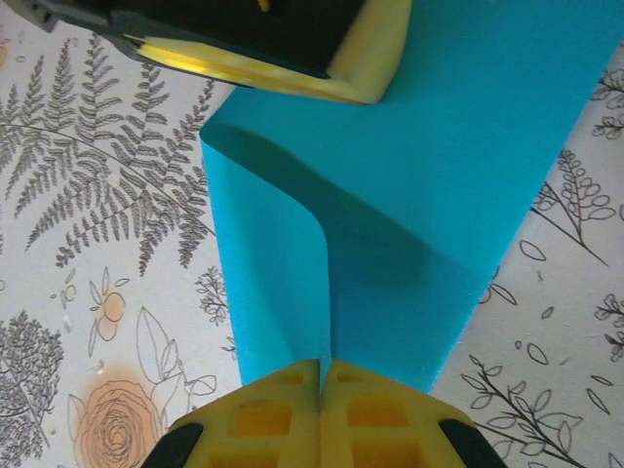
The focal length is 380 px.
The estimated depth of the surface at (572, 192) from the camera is 3 inches.
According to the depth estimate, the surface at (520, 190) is 4 inches from the camera.
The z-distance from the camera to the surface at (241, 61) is 3 inches.
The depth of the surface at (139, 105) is 6 inches.
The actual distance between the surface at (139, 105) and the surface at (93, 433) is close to 5 inches.
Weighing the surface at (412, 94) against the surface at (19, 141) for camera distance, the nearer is the surface at (412, 94).
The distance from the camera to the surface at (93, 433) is 5 inches.
